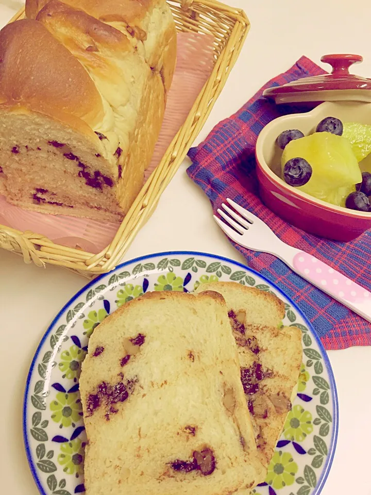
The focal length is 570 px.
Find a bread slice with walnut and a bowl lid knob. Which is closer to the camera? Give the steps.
Bread slice with walnut: at (264, 358), depth ≈ 34.5 cm
Bowl lid knob: at (341, 62), depth ≈ 42.8 cm
Compare the depths: 34.5 < 42.8
Answer: bread slice with walnut
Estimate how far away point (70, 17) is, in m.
0.362
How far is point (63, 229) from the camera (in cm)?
39.4
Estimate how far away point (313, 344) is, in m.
0.353
